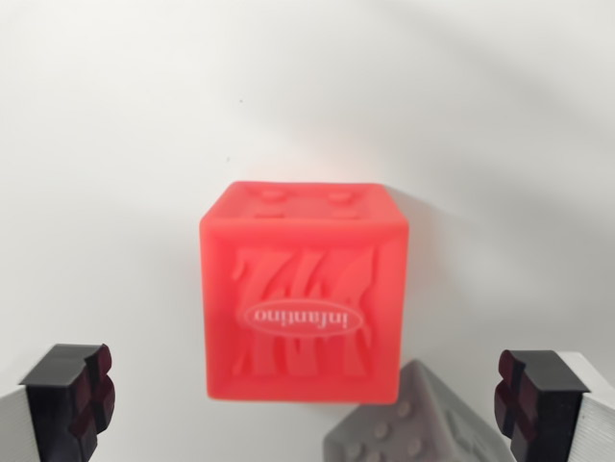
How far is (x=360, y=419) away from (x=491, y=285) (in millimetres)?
73

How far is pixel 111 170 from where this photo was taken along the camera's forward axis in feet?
0.56

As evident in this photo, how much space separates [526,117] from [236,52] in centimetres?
10.0

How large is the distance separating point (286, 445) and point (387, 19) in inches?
6.64

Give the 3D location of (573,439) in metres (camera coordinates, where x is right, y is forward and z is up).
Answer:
(0.048, 0.091, -0.038)

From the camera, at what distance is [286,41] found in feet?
0.52

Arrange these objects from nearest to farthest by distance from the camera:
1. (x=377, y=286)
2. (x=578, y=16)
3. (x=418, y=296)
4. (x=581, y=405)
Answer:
(x=581, y=405)
(x=377, y=286)
(x=578, y=16)
(x=418, y=296)

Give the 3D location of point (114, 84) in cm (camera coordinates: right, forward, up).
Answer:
(-6.7, 16.4, 5.0)

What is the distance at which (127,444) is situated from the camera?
0.21 meters

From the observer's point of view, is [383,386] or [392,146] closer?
[383,386]

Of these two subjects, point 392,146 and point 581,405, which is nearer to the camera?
point 581,405

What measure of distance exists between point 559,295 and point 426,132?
0.08 m

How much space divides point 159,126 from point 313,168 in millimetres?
55

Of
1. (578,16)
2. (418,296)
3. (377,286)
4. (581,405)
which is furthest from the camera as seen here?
(418,296)

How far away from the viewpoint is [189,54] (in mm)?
161

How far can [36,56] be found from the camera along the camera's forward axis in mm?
161

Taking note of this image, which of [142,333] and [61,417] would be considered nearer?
[61,417]

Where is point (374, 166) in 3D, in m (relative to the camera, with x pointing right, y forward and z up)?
(0.021, 0.172, 0.023)

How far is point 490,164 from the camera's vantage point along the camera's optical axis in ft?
0.56

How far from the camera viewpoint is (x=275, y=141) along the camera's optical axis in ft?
0.55

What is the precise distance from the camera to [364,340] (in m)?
0.13

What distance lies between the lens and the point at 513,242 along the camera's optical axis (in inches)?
7.08

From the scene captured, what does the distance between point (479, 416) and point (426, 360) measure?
0.04 m
